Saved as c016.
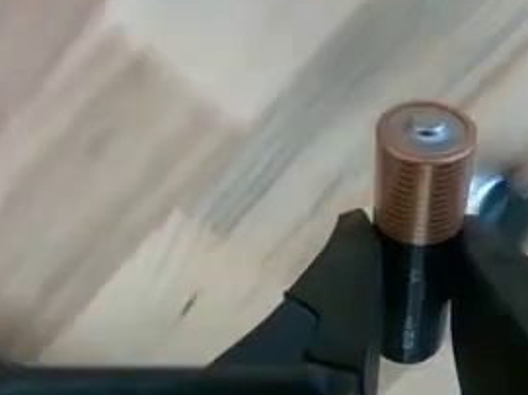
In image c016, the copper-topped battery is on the right.
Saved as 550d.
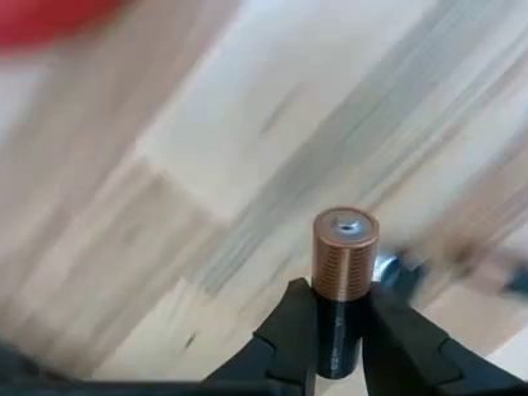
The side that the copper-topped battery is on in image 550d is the right.
